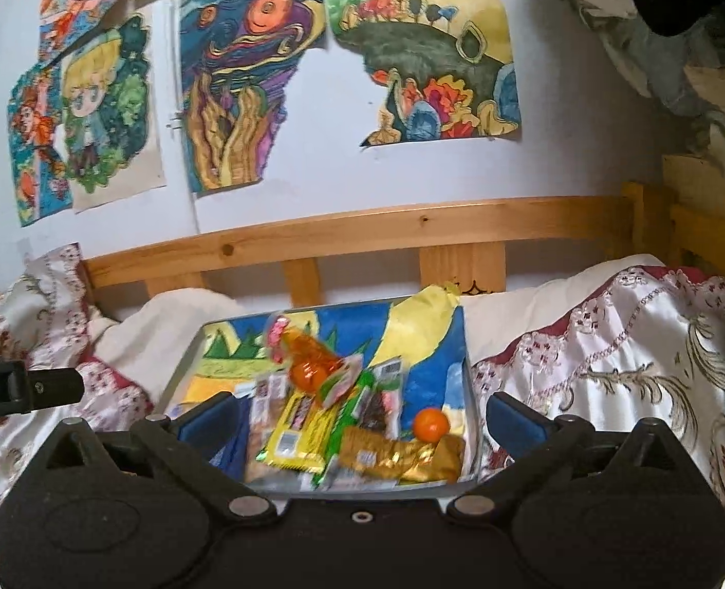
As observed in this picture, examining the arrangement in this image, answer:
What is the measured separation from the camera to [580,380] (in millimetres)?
303

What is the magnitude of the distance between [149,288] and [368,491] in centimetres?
49.2

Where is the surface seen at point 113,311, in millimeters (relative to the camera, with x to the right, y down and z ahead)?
(-457, 29, 601)

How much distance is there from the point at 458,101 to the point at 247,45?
1.076 feet

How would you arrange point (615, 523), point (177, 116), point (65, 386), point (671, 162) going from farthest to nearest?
point (177, 116) > point (671, 162) > point (65, 386) > point (615, 523)

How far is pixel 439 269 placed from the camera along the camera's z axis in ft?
1.636

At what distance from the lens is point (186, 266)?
0.545 meters

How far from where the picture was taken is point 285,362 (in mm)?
397

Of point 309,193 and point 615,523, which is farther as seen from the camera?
point 309,193

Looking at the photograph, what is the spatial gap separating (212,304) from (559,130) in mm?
562

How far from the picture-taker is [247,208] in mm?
571

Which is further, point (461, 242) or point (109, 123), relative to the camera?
point (109, 123)

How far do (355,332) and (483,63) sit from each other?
41.4cm

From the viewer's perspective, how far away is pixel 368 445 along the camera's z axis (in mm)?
286

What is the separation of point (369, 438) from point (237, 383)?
21.4 centimetres

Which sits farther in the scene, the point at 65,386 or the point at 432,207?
the point at 432,207

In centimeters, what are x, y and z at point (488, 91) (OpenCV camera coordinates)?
(17.7, -28.8, 47.0)

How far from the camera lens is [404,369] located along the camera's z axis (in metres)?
0.374

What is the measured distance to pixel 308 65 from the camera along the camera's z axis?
487mm

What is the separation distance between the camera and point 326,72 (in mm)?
489

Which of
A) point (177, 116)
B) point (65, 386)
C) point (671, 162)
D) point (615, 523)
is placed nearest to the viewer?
point (615, 523)

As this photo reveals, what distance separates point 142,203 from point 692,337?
0.766 metres

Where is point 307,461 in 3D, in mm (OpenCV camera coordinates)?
(-46, 137, 293)
